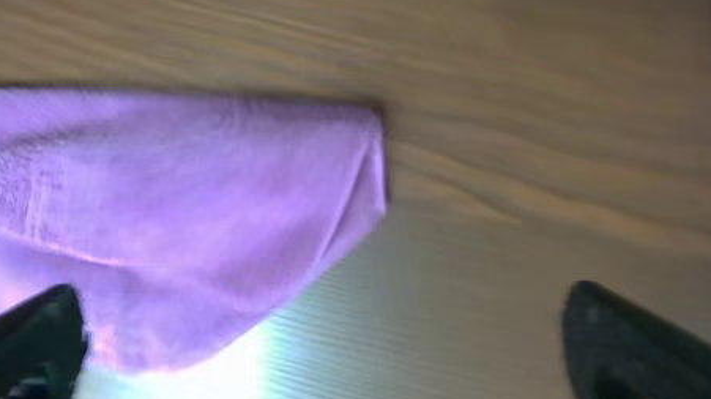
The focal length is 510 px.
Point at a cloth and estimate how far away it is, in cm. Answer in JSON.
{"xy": [182, 202], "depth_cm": 32.2}
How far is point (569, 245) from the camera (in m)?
0.294
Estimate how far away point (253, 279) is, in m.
0.320
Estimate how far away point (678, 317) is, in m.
0.288
